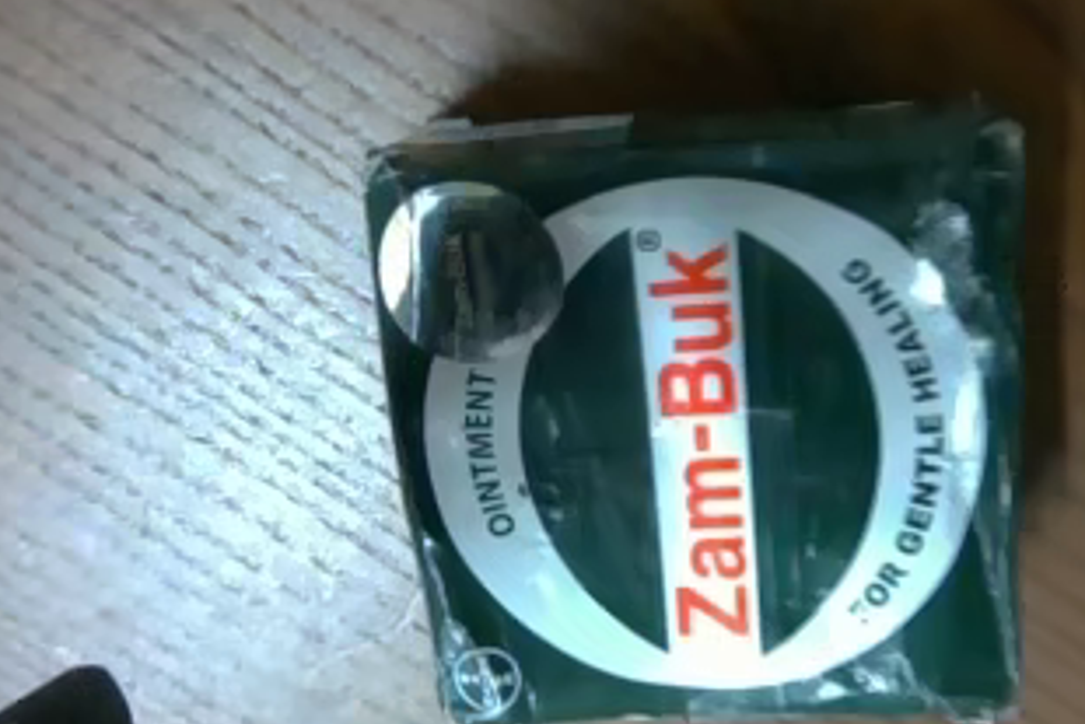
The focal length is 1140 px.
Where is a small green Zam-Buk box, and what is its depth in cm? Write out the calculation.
Position in the image: (701, 299)
Opposite edges: (395, 415), (1018, 410)
Size in pixels = sqrt((1018 - 395)^2 + (415 - 410)^2) = 623 px
True size ≈ 6.1 cm
Distance from the camera = focal length * true size / size in pixels = 1140 * 6.1 / 623 = 11.2 cm
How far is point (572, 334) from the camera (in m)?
0.11
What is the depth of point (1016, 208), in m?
0.11
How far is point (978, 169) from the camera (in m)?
0.10
